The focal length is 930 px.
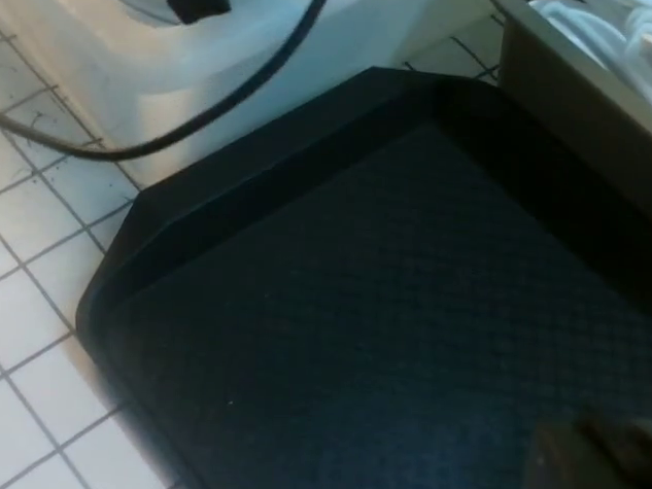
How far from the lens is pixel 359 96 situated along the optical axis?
20.83 inches

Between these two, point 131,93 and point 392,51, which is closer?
point 131,93

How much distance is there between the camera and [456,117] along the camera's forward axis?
0.57 metres

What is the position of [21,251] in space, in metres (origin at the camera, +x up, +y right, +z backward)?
(-0.004, -0.161, -0.481)

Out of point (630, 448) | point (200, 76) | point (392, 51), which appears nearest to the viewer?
point (630, 448)

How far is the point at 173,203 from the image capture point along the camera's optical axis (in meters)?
0.47

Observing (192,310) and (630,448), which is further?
(192,310)

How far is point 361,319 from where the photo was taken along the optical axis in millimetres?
490

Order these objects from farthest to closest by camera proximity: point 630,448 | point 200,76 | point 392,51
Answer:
point 392,51 → point 200,76 → point 630,448

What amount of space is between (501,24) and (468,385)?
0.26 meters

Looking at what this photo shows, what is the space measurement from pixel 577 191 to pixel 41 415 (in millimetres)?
322

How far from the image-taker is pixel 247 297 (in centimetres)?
48.5

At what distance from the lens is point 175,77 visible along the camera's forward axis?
1.263ft

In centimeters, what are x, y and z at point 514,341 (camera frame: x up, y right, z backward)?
(-5.1, 9.8, -50.0)

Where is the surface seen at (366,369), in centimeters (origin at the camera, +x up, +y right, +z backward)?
(-6.3, 2.0, -47.7)

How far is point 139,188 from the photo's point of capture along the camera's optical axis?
1.680ft

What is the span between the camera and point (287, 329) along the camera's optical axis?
48.0cm

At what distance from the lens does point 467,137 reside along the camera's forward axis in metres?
0.56

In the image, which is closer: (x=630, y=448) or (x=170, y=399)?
(x=630, y=448)

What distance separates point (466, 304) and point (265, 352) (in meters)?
0.11

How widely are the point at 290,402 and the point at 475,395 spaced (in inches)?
3.70

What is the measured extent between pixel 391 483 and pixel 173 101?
8.16 inches

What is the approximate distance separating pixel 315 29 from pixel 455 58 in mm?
164
